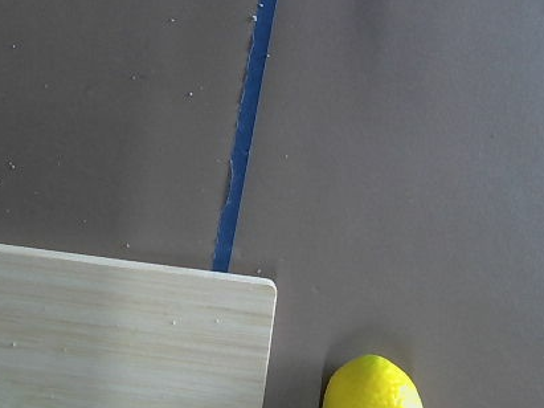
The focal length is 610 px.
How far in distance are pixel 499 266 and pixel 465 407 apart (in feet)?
0.281

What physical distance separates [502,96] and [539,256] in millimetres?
96

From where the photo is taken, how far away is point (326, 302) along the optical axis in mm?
365

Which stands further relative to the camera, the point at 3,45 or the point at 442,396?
the point at 442,396

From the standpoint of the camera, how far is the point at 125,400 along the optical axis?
0.345 meters

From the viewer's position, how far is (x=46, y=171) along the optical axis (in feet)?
1.129

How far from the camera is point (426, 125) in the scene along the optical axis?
36.0 centimetres

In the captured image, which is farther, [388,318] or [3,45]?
[388,318]

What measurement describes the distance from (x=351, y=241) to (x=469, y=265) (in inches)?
2.77

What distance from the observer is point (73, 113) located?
0.342 metres

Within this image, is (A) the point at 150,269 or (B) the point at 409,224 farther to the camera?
(B) the point at 409,224

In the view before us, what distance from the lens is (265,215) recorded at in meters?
0.357

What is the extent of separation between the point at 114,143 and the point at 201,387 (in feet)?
0.484

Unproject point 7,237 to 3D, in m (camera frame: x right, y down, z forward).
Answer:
(-0.154, 0.020, 0.345)

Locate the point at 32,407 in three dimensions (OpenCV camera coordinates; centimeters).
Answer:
(-13.5, 11.5, 34.0)

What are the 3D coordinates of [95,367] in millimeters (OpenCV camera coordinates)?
(-99, 92, 341)

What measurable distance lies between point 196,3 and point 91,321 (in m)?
0.189

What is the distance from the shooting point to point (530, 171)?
369 mm

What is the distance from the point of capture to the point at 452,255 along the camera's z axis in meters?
0.369

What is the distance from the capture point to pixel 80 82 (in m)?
0.341

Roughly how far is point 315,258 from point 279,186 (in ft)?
0.156
